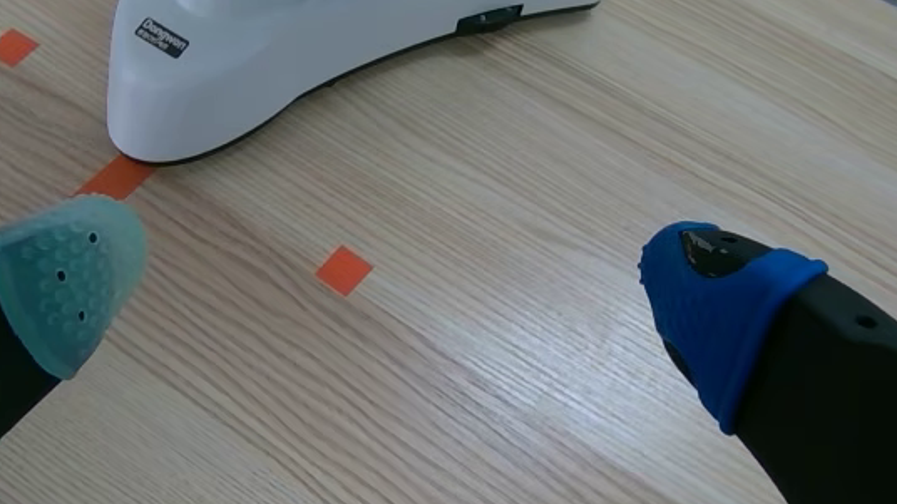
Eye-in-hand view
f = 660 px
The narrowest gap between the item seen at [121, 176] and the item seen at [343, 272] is 3.8 in.
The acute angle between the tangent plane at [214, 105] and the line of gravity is 13°.
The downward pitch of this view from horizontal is 62°.
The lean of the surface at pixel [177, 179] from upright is 90°.
